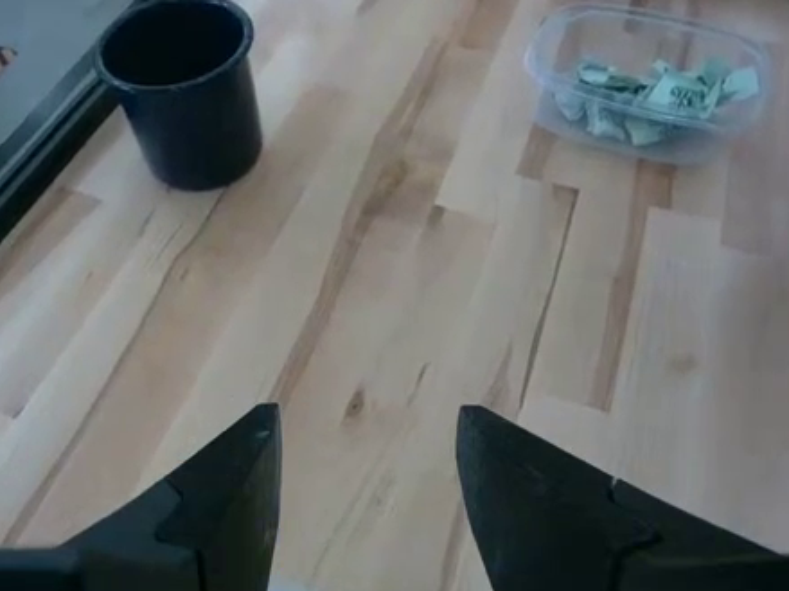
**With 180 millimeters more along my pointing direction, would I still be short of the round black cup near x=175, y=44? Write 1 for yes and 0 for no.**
1

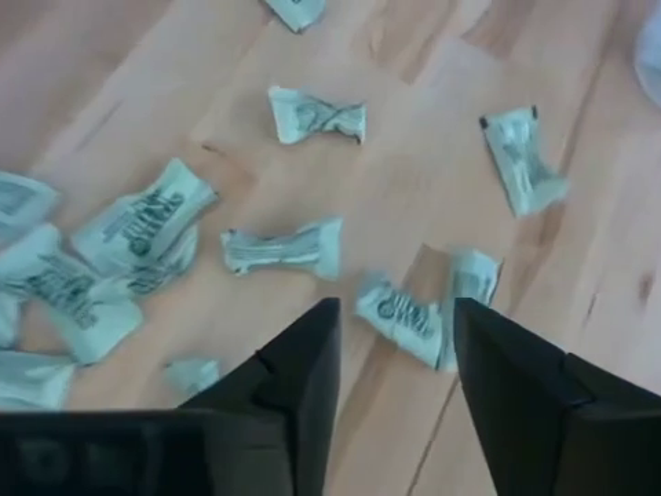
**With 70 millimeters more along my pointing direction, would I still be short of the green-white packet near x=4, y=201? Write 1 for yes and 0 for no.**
1

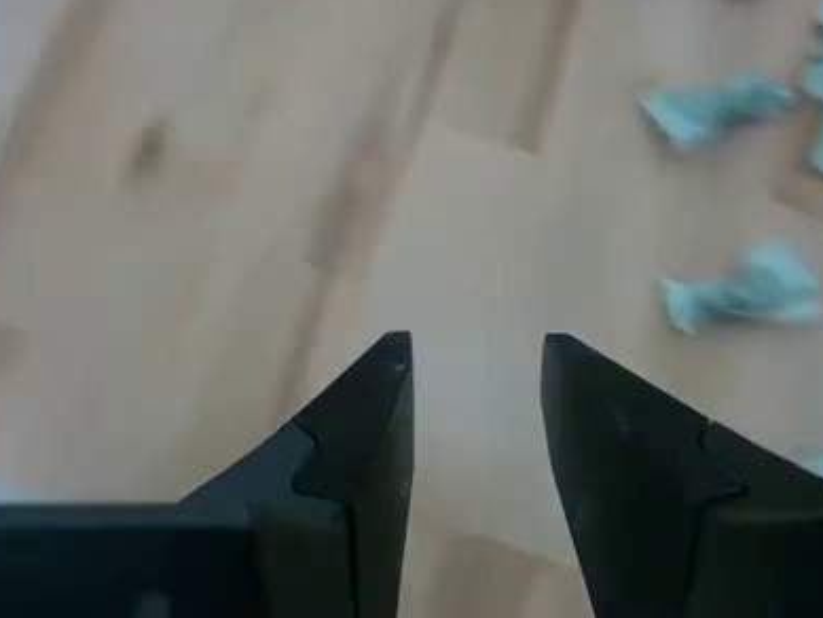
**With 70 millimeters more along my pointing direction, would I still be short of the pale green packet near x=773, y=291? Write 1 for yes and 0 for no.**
1

